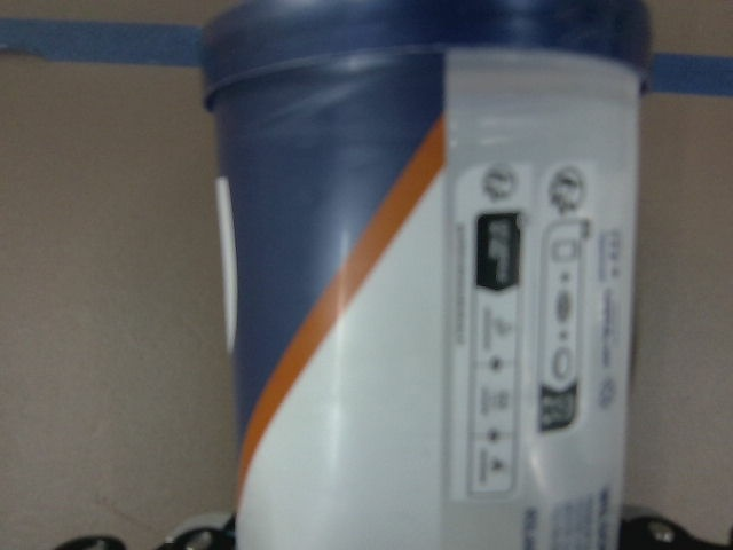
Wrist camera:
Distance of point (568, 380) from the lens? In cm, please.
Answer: 8.8
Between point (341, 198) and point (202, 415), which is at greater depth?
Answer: point (202, 415)
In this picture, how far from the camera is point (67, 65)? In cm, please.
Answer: 14.0
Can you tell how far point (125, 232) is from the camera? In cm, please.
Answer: 14.7
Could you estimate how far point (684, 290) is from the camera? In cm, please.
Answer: 15.2
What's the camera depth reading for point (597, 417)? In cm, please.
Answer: 9.5
